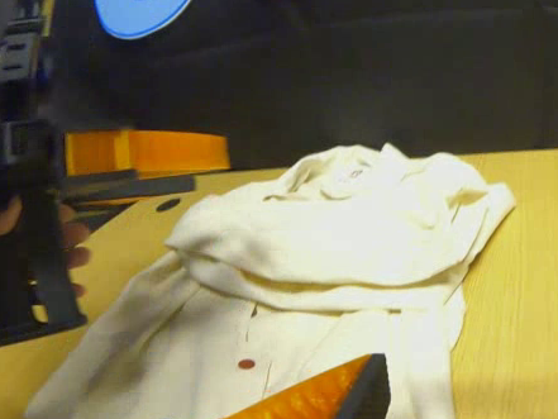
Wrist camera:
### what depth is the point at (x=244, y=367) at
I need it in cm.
~29.9 cm

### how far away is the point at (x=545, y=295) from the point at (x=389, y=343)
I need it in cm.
~12.4 cm

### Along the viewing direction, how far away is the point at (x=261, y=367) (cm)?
~29.3 cm

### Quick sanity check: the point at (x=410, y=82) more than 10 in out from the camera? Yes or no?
Yes

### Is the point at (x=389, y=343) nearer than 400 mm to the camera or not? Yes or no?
Yes

